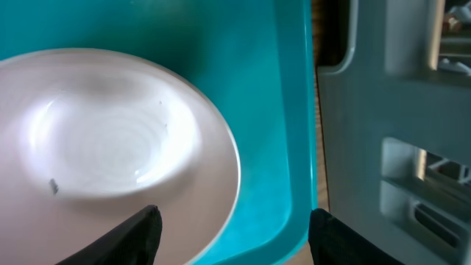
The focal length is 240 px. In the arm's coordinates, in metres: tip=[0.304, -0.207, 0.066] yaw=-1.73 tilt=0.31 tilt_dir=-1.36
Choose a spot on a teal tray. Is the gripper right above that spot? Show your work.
Teal tray: pixel (232, 43)
Going straight down, the gripper lands at: (210, 164)
Error right in the picture ≈ 0.019 m
Error up in the picture ≈ 0.066 m
Picture right, in the arm's axes = (cos(yaw), sin(yaw)) = (cos(-1.73), sin(-1.73)) = (-0.159, -0.987)
Picture up, in the arm's axes = (-sin(yaw), cos(yaw)) = (0.987, -0.159)
Move = error right × picture right + error up × picture up = 0.019 × (-0.159, -0.987) + 0.066 × (0.987, -0.159) = (0.062, -0.029) m
New position = tip + move = (0.304, -0.207) + (0.062, -0.029) = (0.366, -0.236) m
Distance to move = √(0.062² + (-0.029)²) = 0.068 m
Lined up (within 0.02 m)? 0.068 ≥ 0.02, so no
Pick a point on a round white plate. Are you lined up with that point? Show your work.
Round white plate: pixel (118, 143)
Going straight down, the gripper lands at: (210, 164)
Error right in the picture ≈ -0.051 m
Error up in the picture ≈ 0.009 m
Picture right, in the arm's axes = (cos(yaw), sin(yaw)) = (cos(-1.73), sin(-1.73)) = (-0.159, -0.987)
Picture up, in the arm's axes = (-sin(yaw), cos(yaw)) = (0.987, -0.159)
Move = error right × picture right + error up × picture up = -0.051 × (-0.159, -0.987) + 0.009 × (0.987, -0.159) = (0.017, 0.049) m
New position = tip + move = (0.304, -0.207) + (0.017, 0.049) = (0.321, -0.158) m
Distance to move = √(0.017² + 0.049²) = 0.052 m
Lined up (within 0.02 m)? 0.052 ≥ 0.02, so no
